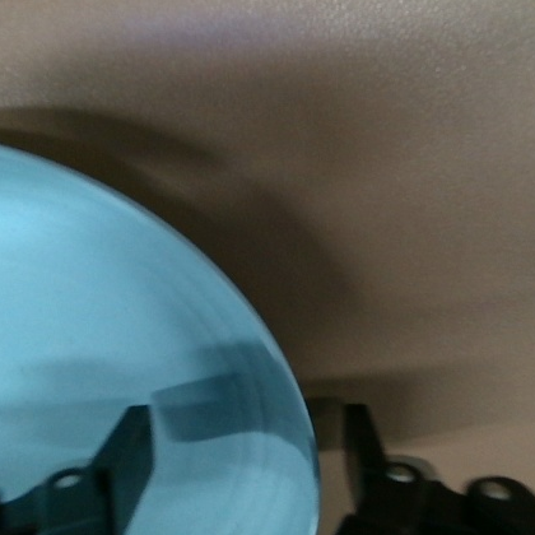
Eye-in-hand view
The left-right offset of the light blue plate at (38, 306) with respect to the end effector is 6 centimeters to the left.
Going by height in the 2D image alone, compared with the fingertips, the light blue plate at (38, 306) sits higher.
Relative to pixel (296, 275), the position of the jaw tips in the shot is lower.
